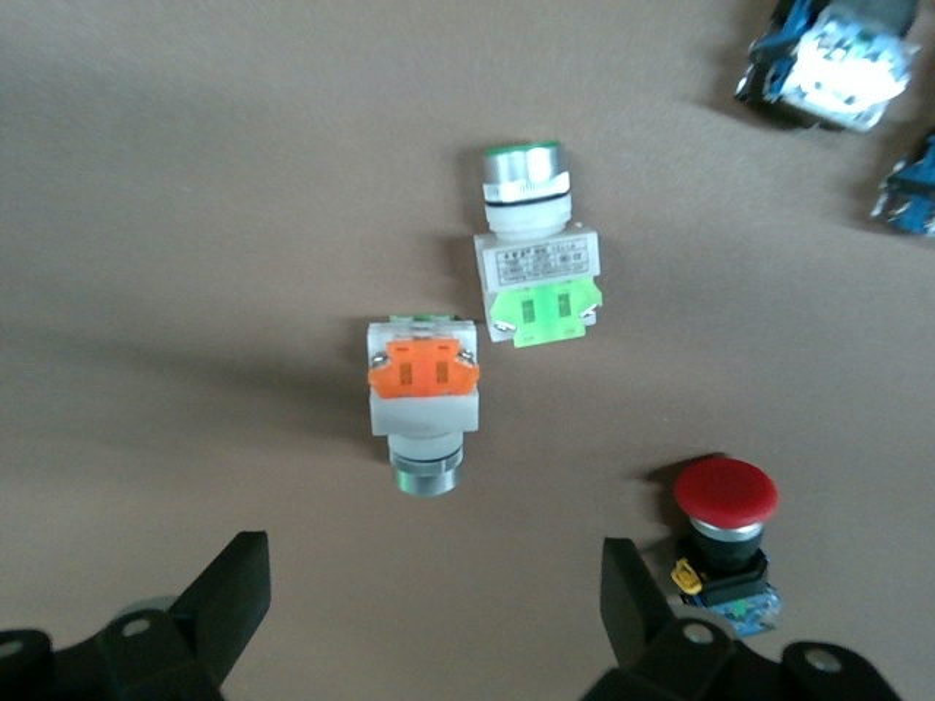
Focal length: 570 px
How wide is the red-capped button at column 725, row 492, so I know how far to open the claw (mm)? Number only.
38
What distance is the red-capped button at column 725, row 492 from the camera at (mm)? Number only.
223
